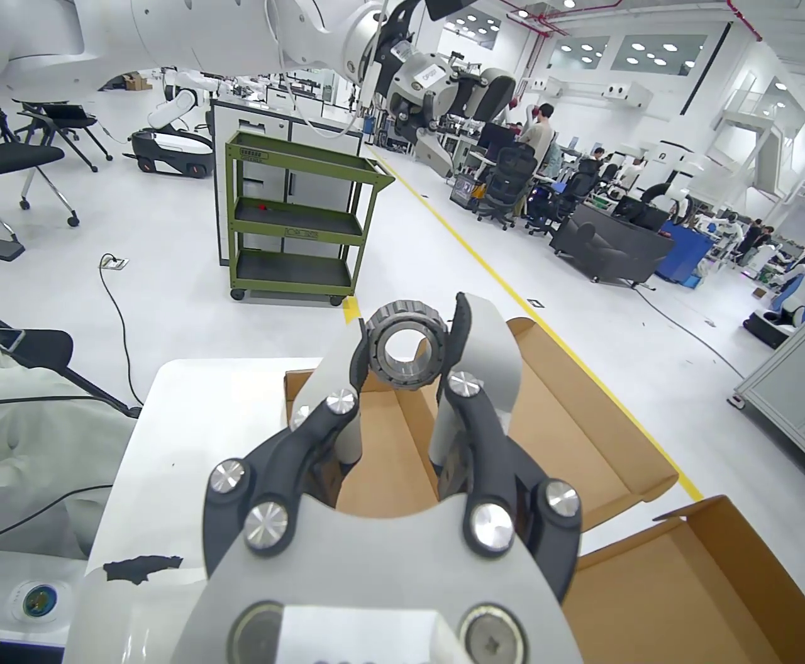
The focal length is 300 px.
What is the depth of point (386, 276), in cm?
202.5
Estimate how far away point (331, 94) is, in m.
4.653
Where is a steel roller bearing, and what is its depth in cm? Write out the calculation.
Pixel: (404, 314)
Endpoints: (406, 300), (406, 388)
Span in the image = 388 − 300 = 88 px
True span ≈ 3.9 cm
Distance from the camera = focal length × true span / span in the image = 300 × 3.9 / 88 = 13.3 cm
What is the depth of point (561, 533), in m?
0.061
